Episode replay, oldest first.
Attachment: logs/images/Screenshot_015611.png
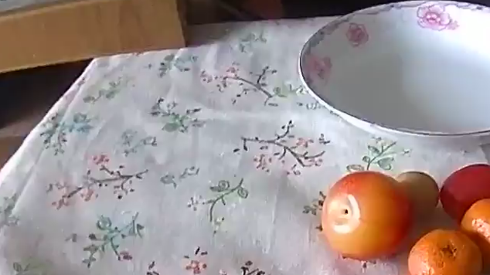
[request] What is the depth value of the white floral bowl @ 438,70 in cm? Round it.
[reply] 41
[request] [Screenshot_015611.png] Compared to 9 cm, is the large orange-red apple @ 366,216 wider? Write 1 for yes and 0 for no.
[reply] 0
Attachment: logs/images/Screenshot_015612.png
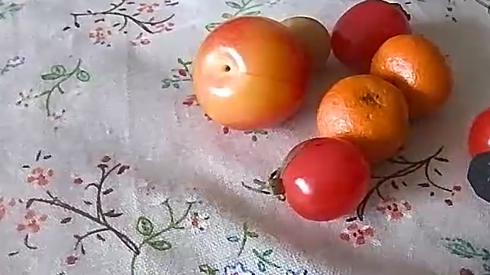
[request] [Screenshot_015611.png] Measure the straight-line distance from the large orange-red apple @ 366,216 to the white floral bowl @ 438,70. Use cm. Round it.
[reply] 19
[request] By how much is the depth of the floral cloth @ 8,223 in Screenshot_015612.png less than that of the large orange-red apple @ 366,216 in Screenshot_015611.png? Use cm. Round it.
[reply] 8
